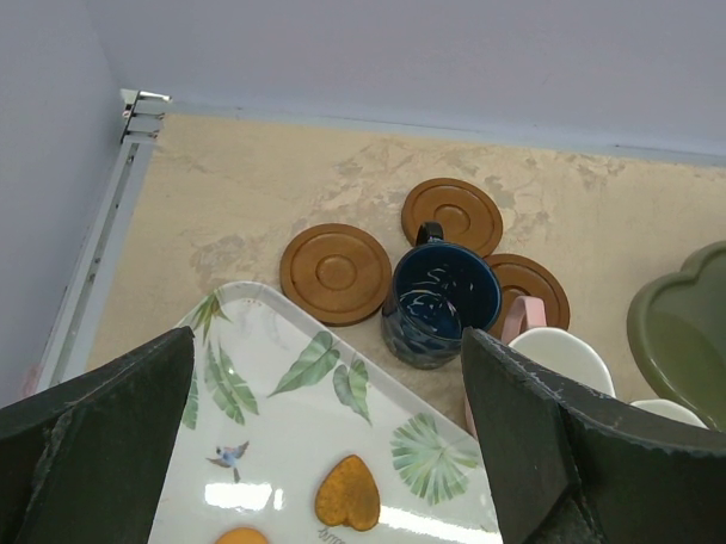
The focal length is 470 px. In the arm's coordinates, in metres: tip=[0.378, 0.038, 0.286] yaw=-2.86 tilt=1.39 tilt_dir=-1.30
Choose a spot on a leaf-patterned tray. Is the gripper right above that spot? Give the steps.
Leaf-patterned tray: at (284, 401)
Where the gripper would land: (309, 461)
Error right in the image ≈ -0.023 m
Error up in the image ≈ 0.047 m
Image right, in the arm's axes = (cos(yaw), sin(yaw)) = (cos(-2.86), sin(-2.86)) = (-0.961, -0.278)
Image up, in the arm's axes = (-sin(yaw), cos(yaw)) = (0.278, -0.961)
Move = error right × image right + error up × image up = -0.023 × (-0.961, -0.278) + 0.047 × (0.278, -0.961) = (0.035, -0.039) m
New position = tip + move = (0.378, 0.038) + (0.035, -0.039) = (0.413, -0.001) m
Length of the move = √(0.035² + (-0.039)²) = 0.052 m
Lined up (within 0.02 m)? 0.052 ≥ 0.02, so no
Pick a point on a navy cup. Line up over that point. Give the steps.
Navy cup: at (445, 290)
Where the gripper would land: (309, 461)
Error right in the image ≈ 0.115 m
Error up in the image ≈ 0.139 m
Image right, in the arm's axes = (cos(yaw), sin(yaw)) = (cos(-2.86), sin(-2.86)) = (-0.961, -0.278)
Image up, in the arm's axes = (-sin(yaw), cos(yaw)) = (0.278, -0.961)
Move = error right × image right + error up × image up = 0.115 × (-0.961, -0.278) + 0.139 × (0.278, -0.961) = (-0.072, -0.166) m
New position = tip + move = (0.378, 0.038) + (-0.072, -0.166) = (0.306, -0.128) m
Length of the move = √((-0.072)² + (-0.166)²) = 0.181 m
Lined up before the move (within 0.02 m)? 0.181 ≥ 0.02, so no
